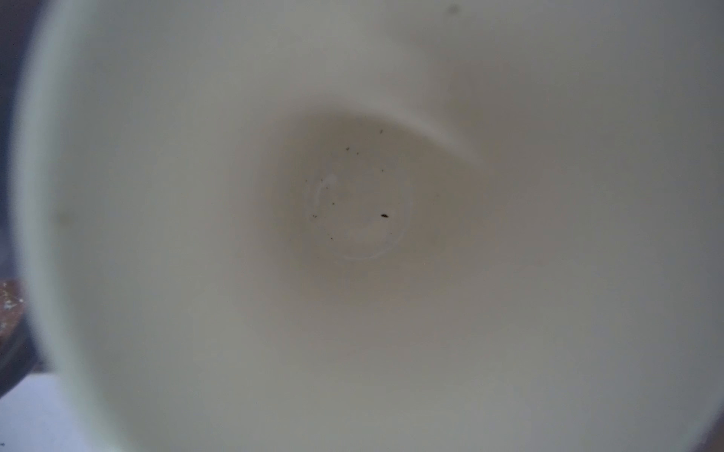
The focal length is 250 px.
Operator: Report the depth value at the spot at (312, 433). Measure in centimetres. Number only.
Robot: 8.8
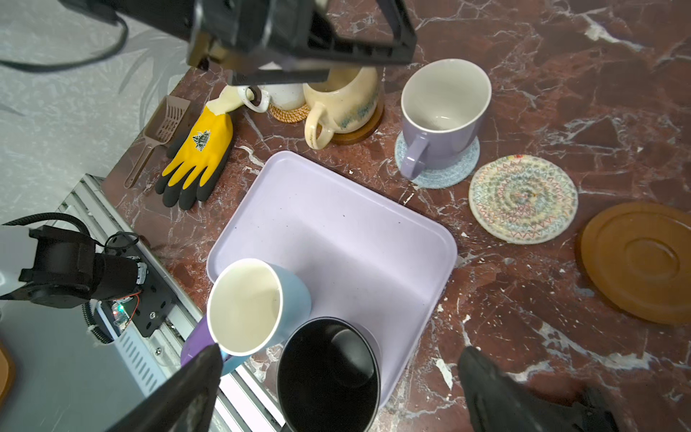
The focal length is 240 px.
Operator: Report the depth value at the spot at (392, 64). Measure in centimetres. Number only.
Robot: 12.8
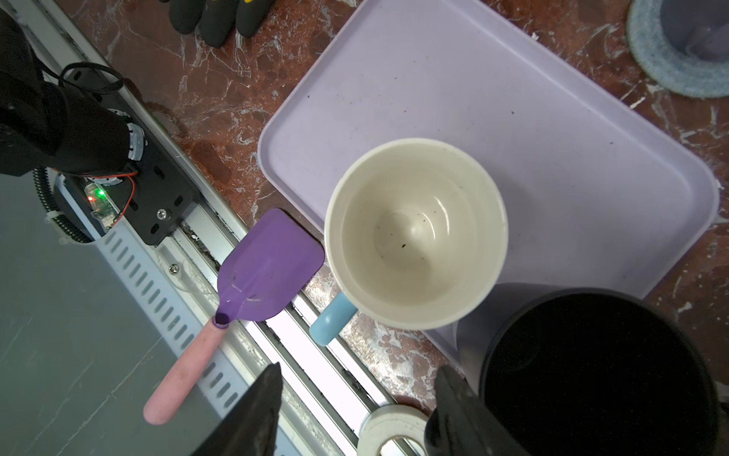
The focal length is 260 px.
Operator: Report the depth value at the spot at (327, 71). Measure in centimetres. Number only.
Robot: 23.9
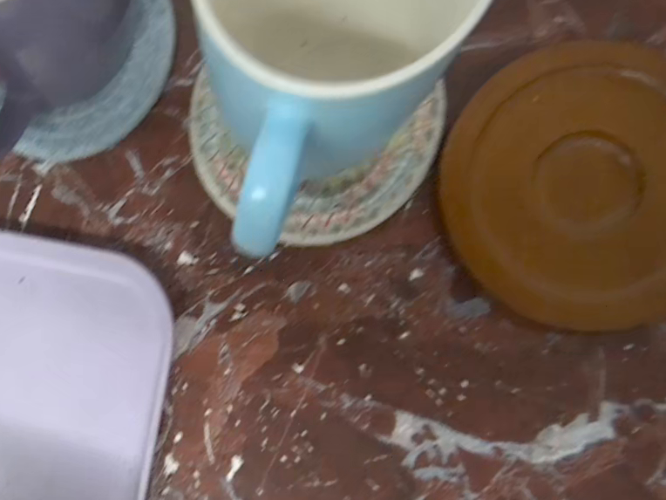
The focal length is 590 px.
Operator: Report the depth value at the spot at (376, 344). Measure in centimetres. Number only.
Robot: 27.1
